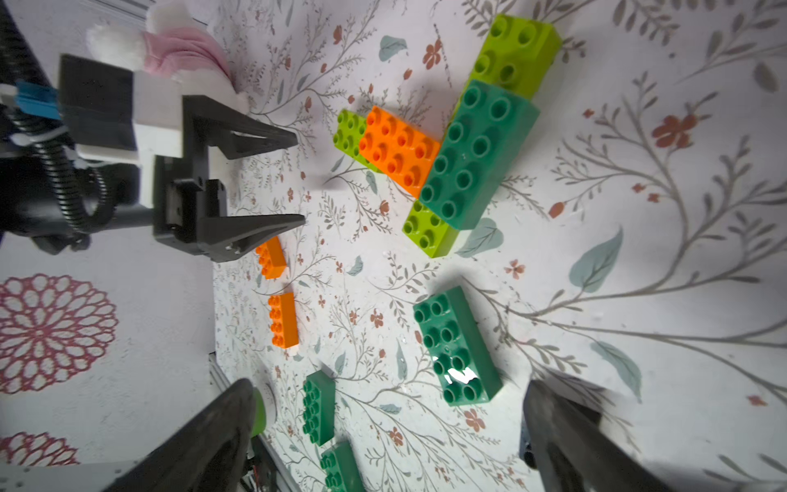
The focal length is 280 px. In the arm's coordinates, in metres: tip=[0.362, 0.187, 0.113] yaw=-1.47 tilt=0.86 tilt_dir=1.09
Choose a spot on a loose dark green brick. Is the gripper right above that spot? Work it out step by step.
Loose dark green brick: pixel (457, 345)
Spot straight below the gripper: (507, 326)
Error right in the picture: about -0.023 m
Error up in the picture: about -0.013 m
Picture right, in the arm's axes = (cos(yaw), sin(yaw)) = (cos(-1.47), sin(-1.47)) = (0.101, -0.995)
Picture up, in the arm's axes = (-sin(yaw), cos(yaw)) = (0.995, 0.101)
Move = error right * picture right + error up * picture up = -0.023 * (0.101, -0.995) + (-0.013) * (0.995, 0.101) = (-0.015, 0.022) m
New position = tip + move = (0.362, 0.187) + (-0.015, 0.022) = (0.347, 0.209) m
Distance to move = sqrt((-0.015)^2 + 0.022^2) = 0.027 m
Lined up (within 0.02 m)? 0.027 >= 0.02, so no
